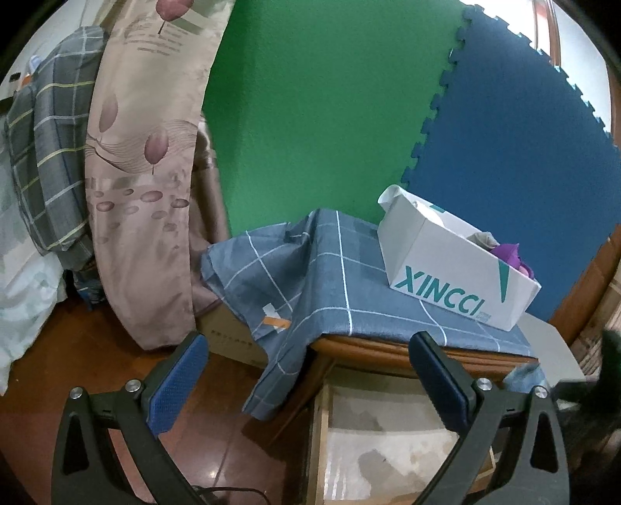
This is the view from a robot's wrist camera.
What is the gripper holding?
Nothing

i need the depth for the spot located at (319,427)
about 27.6 cm

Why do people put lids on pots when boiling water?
A lid traps heat, so the water boils faster.

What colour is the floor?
Reddish brown

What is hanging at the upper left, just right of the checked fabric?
It is a long pinkish-beige cloth with a floral pattern, like a curtain.

